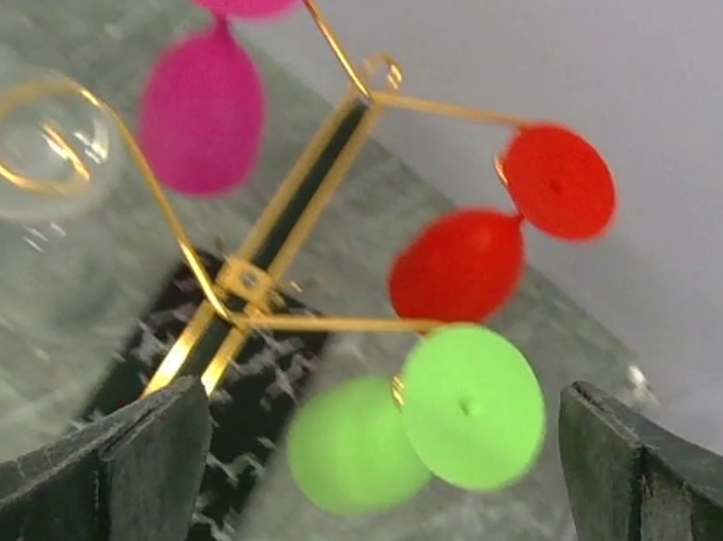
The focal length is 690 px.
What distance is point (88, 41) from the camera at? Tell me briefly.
That's 25.5 inches.
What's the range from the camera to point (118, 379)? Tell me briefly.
I'd estimate 20.7 inches.
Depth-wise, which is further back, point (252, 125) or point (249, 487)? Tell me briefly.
Point (249, 487) is further.
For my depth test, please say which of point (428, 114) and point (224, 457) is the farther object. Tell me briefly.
Point (428, 114) is more distant.
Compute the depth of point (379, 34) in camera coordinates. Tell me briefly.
Point (379, 34) sits about 23.9 inches away.
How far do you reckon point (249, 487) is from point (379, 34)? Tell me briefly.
15.5 inches or so.
